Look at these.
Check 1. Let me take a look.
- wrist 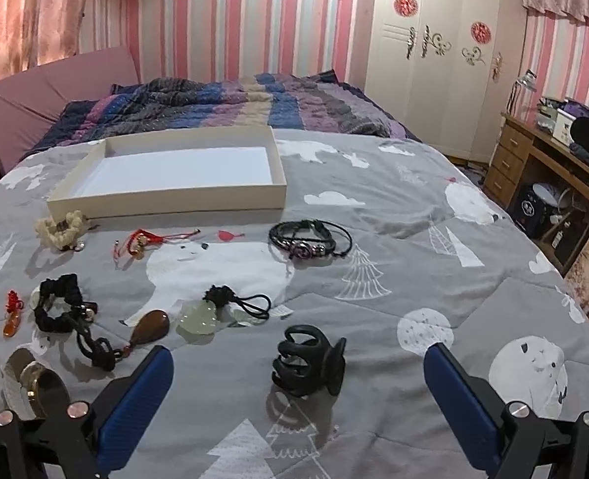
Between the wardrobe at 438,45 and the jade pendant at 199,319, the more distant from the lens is the wardrobe.
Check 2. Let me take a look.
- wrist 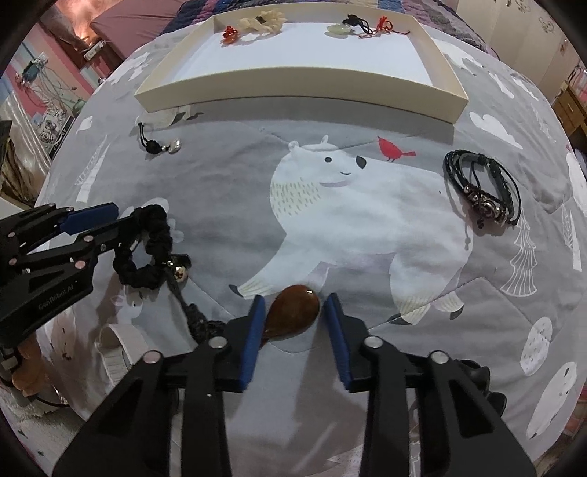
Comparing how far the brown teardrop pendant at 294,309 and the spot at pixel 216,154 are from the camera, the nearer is the brown teardrop pendant at 294,309.
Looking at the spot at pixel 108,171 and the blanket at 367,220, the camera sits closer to the blanket at 367,220.
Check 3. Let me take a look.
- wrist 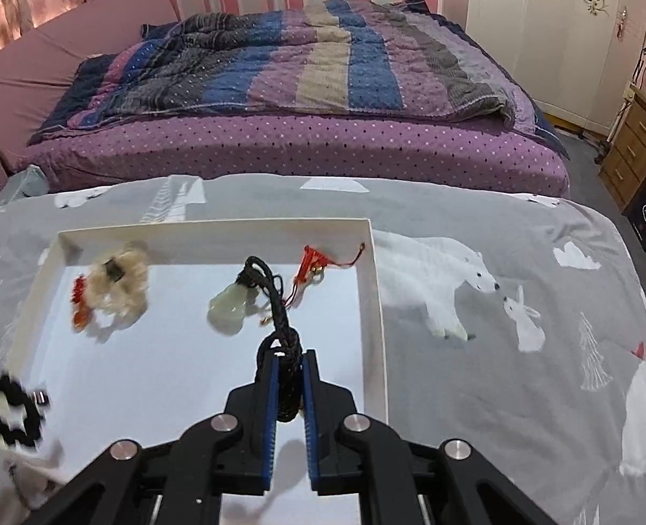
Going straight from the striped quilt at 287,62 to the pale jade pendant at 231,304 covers 1.156 m.
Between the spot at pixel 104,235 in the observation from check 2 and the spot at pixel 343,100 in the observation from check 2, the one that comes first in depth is the spot at pixel 104,235 in the observation from check 2.
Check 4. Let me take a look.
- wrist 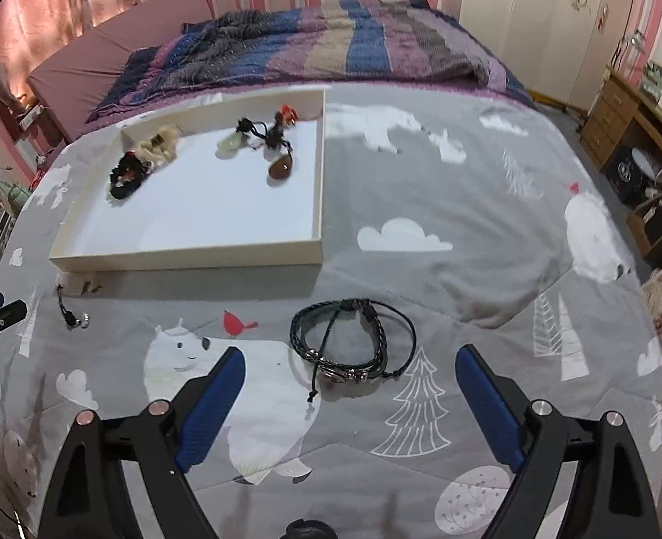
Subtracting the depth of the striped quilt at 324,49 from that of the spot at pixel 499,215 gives -0.733 m.
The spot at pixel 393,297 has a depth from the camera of 0.219 m.
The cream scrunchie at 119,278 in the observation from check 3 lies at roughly 0.261 m from the camera.
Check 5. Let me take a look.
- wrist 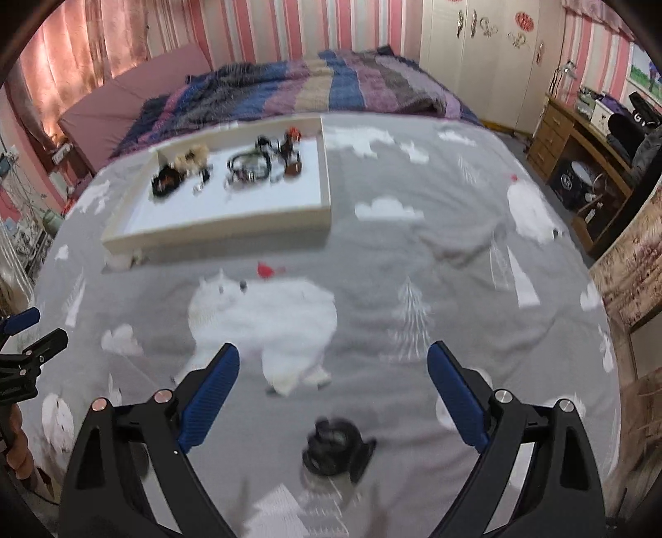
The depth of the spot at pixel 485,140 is 0.403 m.
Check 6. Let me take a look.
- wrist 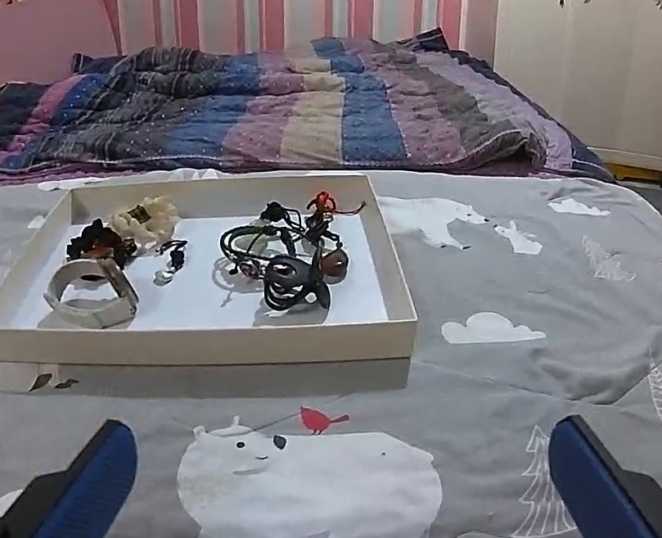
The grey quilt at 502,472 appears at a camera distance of 0.266 m.
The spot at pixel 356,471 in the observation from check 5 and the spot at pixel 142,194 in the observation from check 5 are 0.488 m apart.
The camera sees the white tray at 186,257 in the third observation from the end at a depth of 0.223 m.
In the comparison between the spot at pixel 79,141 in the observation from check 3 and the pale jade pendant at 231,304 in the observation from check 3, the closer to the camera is the pale jade pendant at 231,304 in the observation from check 3.
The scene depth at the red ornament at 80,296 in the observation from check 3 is 0.252 m.
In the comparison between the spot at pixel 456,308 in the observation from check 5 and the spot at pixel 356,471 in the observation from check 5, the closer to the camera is the spot at pixel 356,471 in the observation from check 5.
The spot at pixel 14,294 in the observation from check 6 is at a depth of 0.371 m.
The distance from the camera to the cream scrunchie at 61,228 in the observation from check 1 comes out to 0.294 m.
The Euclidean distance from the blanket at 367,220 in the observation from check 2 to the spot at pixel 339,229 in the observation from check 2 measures 0.018 m.
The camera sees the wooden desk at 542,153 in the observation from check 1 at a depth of 1.511 m.
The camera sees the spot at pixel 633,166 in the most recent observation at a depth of 2.529 m.
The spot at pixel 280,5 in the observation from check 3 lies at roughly 2.007 m from the camera.
